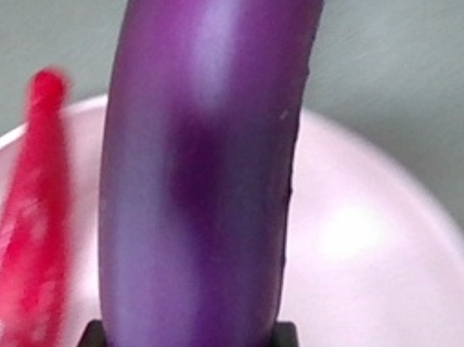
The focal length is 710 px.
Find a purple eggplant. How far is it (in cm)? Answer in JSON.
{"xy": [210, 72], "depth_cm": 11.5}
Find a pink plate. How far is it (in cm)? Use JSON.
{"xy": [388, 300], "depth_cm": 22.5}
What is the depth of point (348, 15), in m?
0.24
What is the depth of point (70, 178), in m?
0.22
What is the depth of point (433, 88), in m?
0.24
